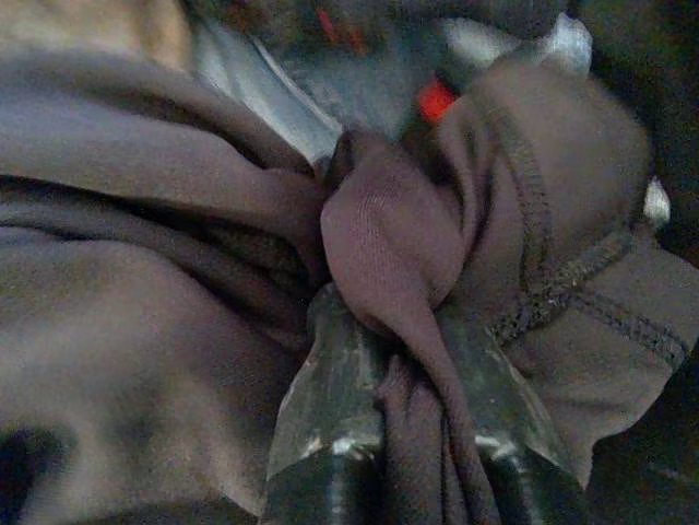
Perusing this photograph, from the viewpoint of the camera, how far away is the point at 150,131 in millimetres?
84

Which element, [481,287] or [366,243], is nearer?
[366,243]

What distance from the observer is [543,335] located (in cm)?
10.3

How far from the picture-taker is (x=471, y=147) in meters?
0.098

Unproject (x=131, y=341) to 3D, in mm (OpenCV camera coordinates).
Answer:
(-38, 14, 76)

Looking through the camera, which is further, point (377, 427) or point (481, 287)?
point (481, 287)

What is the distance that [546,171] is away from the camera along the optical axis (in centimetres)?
9.6

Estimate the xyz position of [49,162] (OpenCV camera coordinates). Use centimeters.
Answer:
(-5.1, -1.7, 7.5)

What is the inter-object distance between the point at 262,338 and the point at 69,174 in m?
0.046

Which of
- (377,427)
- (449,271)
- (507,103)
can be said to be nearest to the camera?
(377,427)

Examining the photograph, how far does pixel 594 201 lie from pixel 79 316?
10.6cm

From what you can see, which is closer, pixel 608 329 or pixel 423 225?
pixel 423 225

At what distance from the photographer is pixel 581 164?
9.9cm

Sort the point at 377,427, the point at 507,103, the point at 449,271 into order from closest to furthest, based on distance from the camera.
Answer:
the point at 377,427 → the point at 449,271 → the point at 507,103

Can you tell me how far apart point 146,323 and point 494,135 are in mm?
80

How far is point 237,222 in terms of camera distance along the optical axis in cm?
8.8

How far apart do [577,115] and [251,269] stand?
7.9cm

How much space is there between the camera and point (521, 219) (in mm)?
94

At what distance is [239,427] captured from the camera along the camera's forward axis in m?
0.082

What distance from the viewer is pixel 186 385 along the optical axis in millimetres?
81

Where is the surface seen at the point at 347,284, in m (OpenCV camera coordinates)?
(-0.001, 0.004, 0.069)
